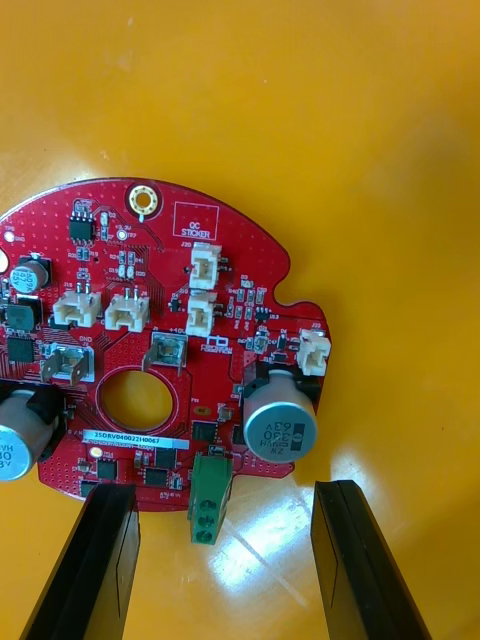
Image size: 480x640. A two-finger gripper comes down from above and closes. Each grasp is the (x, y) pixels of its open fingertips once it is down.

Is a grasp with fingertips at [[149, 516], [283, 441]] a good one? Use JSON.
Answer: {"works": false, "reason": "blocked"}

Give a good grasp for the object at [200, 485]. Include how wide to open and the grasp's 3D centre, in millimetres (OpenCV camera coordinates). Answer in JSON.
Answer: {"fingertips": [[149, 476], [265, 499]], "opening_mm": 32, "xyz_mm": [-6, 48, 105]}

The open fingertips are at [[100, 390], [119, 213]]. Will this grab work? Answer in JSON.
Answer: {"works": true}

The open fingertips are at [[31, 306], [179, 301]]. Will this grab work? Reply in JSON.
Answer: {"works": false, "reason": "blocked"}

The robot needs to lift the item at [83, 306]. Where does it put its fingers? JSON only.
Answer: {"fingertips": [[104, 246], [107, 364]]}

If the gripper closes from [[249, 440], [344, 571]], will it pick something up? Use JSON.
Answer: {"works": false, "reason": "finger_hits_object"}

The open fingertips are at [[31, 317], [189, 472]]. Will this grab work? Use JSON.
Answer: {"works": false, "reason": "misses"}

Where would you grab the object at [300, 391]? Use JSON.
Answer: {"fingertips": [[196, 380], [368, 389]]}

